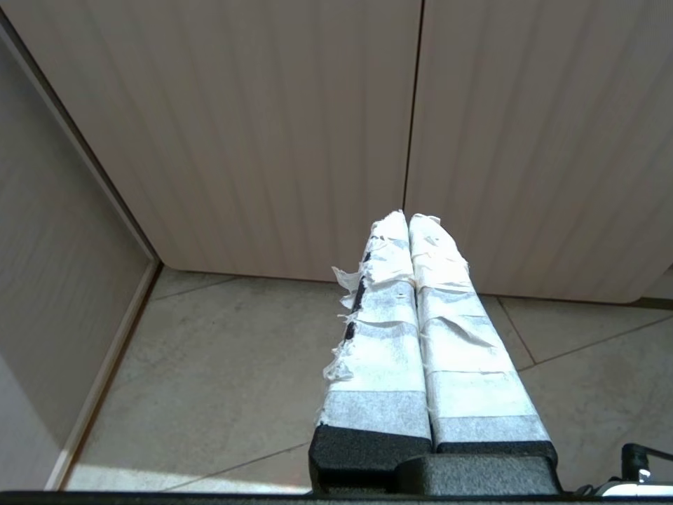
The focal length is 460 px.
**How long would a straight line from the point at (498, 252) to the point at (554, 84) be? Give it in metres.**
I get 0.301 meters.

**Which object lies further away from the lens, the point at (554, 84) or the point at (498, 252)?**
That would be the point at (498, 252).

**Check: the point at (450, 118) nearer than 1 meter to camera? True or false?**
true

